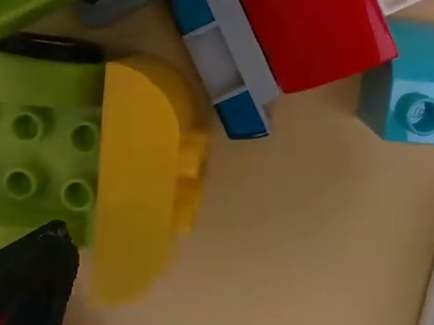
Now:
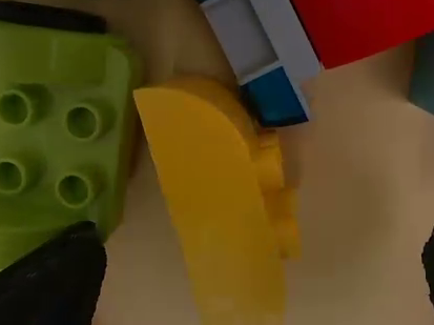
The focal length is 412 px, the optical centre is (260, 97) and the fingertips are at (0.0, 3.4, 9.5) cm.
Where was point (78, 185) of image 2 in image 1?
[81, 191]
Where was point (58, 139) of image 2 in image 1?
[63, 152]
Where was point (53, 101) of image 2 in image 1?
[58, 120]
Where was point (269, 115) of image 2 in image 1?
[235, 129]
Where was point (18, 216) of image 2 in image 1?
[29, 217]
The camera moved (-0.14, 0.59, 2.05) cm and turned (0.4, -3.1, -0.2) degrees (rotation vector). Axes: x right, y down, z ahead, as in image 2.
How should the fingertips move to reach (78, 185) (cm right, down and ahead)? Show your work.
In image 1: (81, 191)
Lens distortion: small
Corrected for the turn = (81, 191) rotated by (-0.4, 3.1, 0.2) degrees = (106, 191)
Disparity in x = 106 − 78 = 28 px
Pixels from centre = 106 − 260 = -154 px
Depth = (focal length × move right − pixels from centre × move ahead) ÷ disparity = (412 × (-0.14) − (-154) × 2.05) ÷ 28 = (-57.68 − (-315.7)) ÷ 28 = 258.02 ÷ 28 = 9.2 cm
Right of the camera = (x − centre x) × depth ÷ focal length = (78 − 260) × 9.2 ÷ 412 = -4.1 cm
Down from the camera = (y − centre y) × depth ÷ focal length = (185 − 97) × 9.2 ÷ 412 = 2.0 cm
From the fingertips = (right, down, depth) − fingertips = (-4.1, 2.0, 9.2) − (0.0, 3.4, 9.5) = (-4.1, -1.4, -0.3) cm
Between the fingers? maybe
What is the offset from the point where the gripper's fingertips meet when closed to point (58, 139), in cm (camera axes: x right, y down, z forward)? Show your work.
In image 1: (63, 152)
Lens distortion: small
Corrected for the turn = (63, 152) rotated by (-0.4, 3.1, 0.2) degrees = (89, 153)
Disparity in x = 89 − 58 = 31 px
Pixels from centre = 89 − 260 = -171 px
Depth = (focal length × move right − pixels from centre × move ahead) ÷ disparity = (412 × (-0.14) − (-171) × 2.05) ÷ 31 = (-57.68 − (-350.55)) ÷ 31 = 292.87 ÷ 31 = 9.4 cm
Right of the camera = (x − centre x) × depth ÷ focal length = (58 − 260) × 9.4 ÷ 412 = -4.6 cm
Down from the camera = (y − centre y) × depth ÷ focal length = (139 − 97) × 9.4 ÷ 412 = 1.0 cm
From the fingertips = (right, down, depth) − fingertips = (-4.6, 1.0, 9.4) − (0.0, 3.4, 9.5) = (-4.6, -2.4, -0.1) cm
Between the fingers? no
